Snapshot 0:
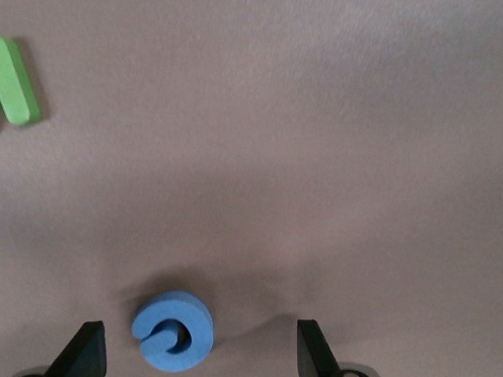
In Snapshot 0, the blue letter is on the left.
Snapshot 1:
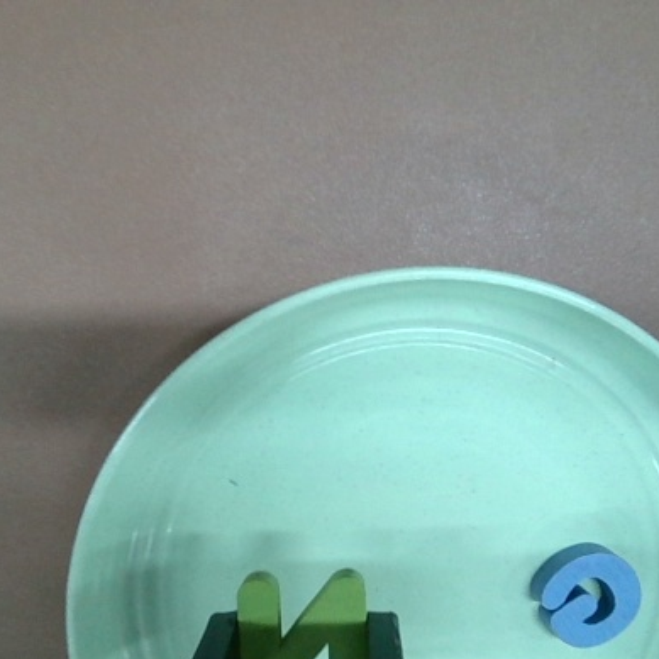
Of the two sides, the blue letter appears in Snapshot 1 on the right.
